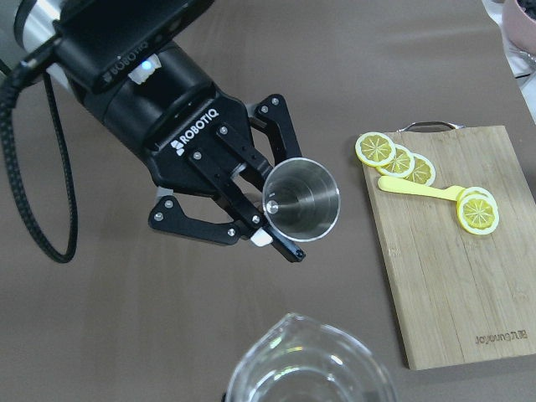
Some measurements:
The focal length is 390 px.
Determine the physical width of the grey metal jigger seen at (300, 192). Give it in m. 0.049 m.
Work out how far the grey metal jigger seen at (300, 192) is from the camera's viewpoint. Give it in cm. 25.6 cm.
